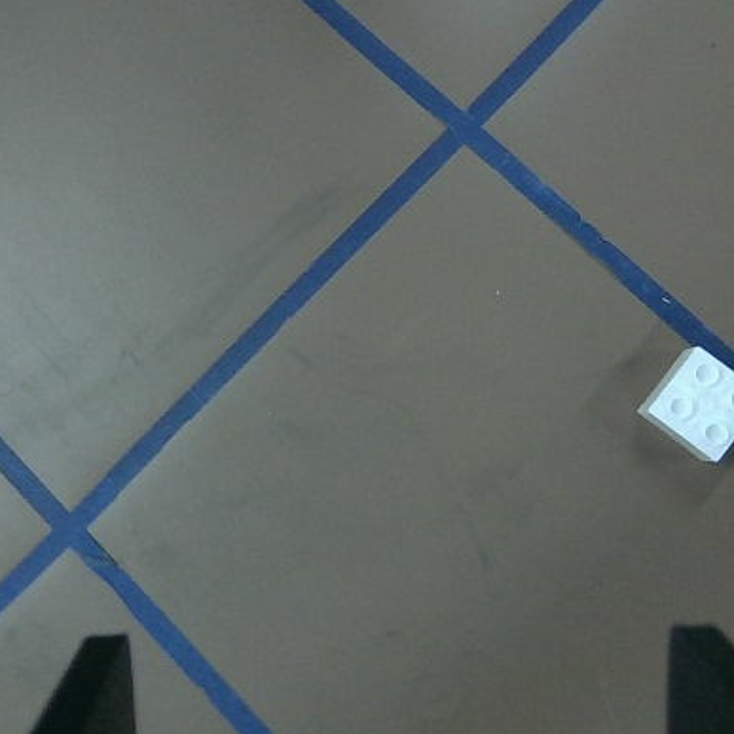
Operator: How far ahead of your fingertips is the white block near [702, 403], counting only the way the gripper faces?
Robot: ~17.5 centimeters
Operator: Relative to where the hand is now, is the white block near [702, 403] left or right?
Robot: right
